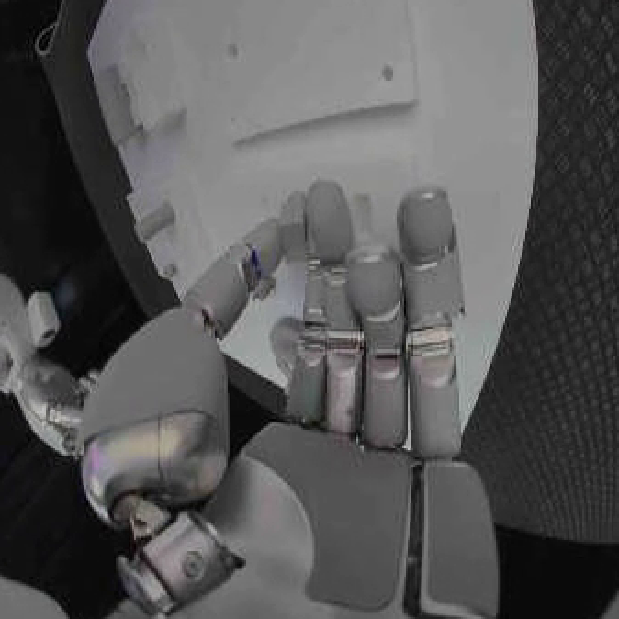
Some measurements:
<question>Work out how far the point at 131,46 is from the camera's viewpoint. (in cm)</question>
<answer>11.1 centimetres.</answer>
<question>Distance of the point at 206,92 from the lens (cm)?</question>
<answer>12.6 centimetres.</answer>
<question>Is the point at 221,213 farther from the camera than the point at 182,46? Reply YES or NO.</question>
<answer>YES.</answer>
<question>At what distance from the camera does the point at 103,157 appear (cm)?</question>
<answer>25.8 centimetres.</answer>
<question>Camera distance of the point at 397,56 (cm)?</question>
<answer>7.5 centimetres.</answer>
